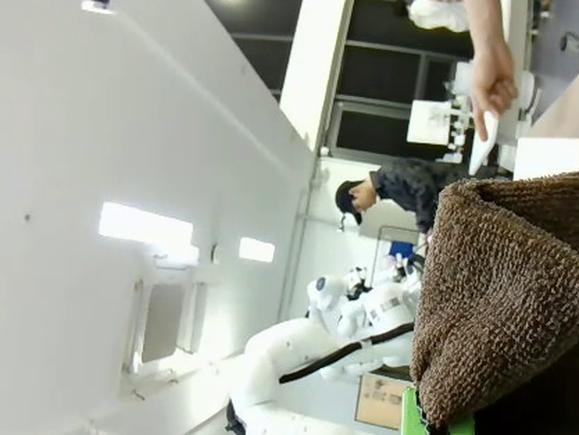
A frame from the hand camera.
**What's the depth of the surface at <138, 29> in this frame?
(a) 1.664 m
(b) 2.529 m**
b

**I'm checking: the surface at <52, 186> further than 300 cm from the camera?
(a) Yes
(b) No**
b

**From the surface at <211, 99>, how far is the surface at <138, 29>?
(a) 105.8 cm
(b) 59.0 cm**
a

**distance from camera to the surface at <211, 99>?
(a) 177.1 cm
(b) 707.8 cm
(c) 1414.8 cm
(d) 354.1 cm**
d

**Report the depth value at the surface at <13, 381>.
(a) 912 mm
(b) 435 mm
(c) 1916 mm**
c

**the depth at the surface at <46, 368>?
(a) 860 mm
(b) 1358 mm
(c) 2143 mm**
c

